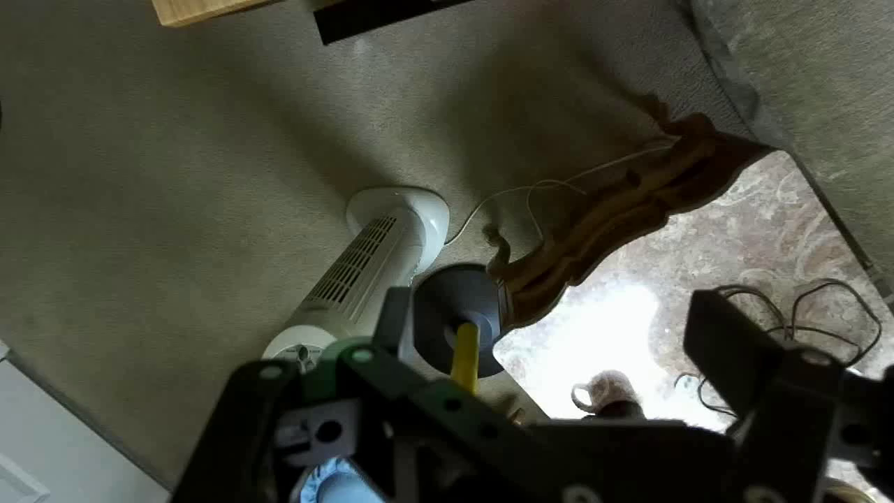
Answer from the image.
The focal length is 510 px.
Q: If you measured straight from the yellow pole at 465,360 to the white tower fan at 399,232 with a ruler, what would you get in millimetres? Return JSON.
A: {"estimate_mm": 343}
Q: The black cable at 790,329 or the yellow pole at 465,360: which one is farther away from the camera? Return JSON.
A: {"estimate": "yellow pole"}
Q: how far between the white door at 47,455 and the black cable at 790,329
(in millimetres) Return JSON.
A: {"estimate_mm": 1926}
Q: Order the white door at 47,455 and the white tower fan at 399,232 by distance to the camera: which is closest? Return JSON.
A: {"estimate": "white tower fan"}
